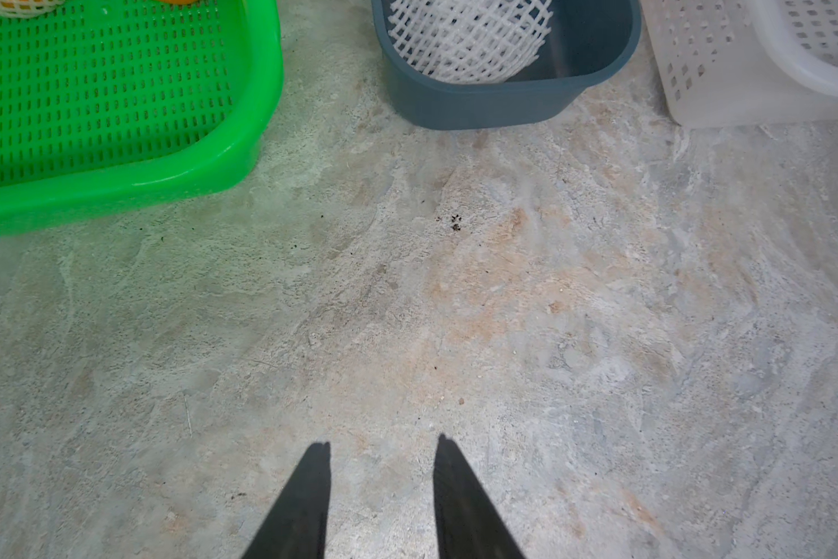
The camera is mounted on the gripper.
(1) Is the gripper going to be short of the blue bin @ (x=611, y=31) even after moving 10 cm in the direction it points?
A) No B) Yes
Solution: B
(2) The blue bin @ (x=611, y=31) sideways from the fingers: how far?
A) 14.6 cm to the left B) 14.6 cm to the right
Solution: B
